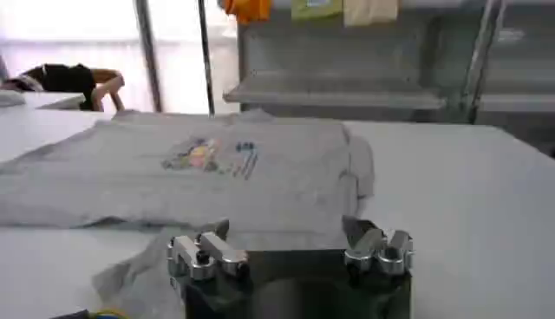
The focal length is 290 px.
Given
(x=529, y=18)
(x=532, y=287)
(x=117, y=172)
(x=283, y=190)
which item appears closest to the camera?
(x=532, y=287)

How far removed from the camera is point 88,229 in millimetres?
313

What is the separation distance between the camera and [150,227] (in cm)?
31.6

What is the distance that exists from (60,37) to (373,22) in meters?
2.094

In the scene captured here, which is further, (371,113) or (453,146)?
(371,113)

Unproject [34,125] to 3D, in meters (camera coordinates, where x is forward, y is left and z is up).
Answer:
(0.663, 0.576, 0.092)

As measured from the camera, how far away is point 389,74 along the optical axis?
1.454m

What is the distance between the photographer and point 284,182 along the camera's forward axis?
405 millimetres

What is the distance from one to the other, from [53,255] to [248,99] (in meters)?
1.023

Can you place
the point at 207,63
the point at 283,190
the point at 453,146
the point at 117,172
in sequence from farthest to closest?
the point at 207,63 → the point at 453,146 → the point at 117,172 → the point at 283,190

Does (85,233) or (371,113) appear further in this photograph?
(371,113)

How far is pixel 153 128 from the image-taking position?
617mm

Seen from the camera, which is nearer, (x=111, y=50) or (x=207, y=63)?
(x=207, y=63)

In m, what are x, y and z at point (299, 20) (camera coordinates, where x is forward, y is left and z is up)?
(1.069, -0.070, 0.540)

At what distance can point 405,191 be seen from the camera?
0.381 meters

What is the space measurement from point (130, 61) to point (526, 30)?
221.8 cm

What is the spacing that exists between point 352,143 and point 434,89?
38.03 inches

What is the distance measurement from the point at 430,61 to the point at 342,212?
52.82 inches

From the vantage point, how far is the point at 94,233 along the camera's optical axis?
30.7 centimetres

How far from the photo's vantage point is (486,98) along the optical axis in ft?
3.703

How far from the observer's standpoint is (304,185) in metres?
0.396

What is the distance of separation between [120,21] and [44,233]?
1.981 meters

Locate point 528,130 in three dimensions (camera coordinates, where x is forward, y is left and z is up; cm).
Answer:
(138.7, -120.9, 16.8)
